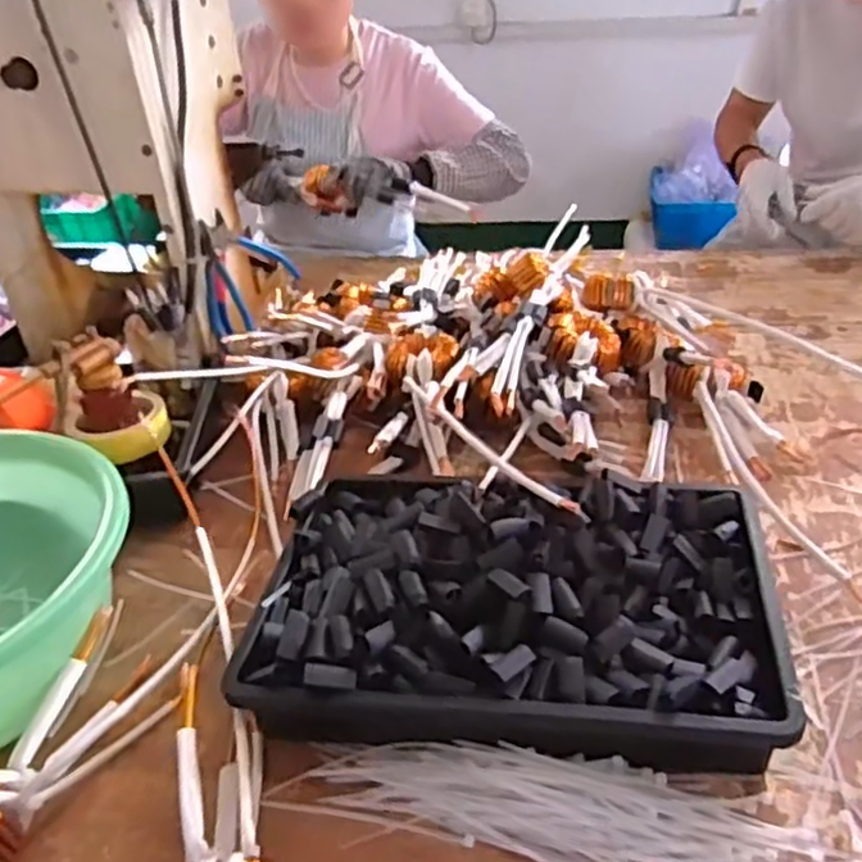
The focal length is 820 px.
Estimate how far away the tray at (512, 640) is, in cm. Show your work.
Opposite edges: (229, 666), (807, 719)
True size ~ 42.5 cm
Size in the image = sqrt((807 - 229)**2 + (719 - 666)**2) = 580 px
Depth = focal length * true size / size in the image = 820 * 42.5 / 580 = 60.1 cm
